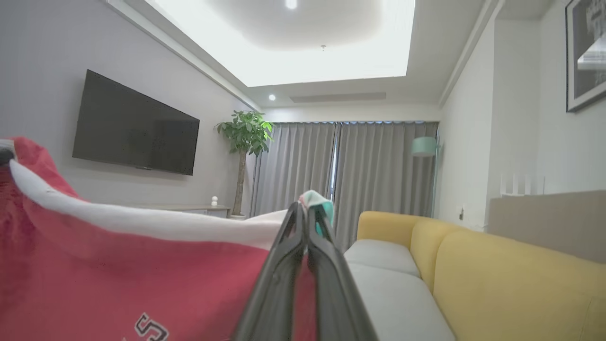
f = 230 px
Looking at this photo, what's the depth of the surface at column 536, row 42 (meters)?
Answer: 1.457 meters.
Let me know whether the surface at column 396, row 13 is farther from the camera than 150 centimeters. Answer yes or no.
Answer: Yes.
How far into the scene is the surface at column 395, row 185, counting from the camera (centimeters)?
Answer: 348.7 centimeters.
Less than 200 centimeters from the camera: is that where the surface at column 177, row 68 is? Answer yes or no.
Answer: No.
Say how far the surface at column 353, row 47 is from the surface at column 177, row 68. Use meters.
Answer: 2.025 meters.
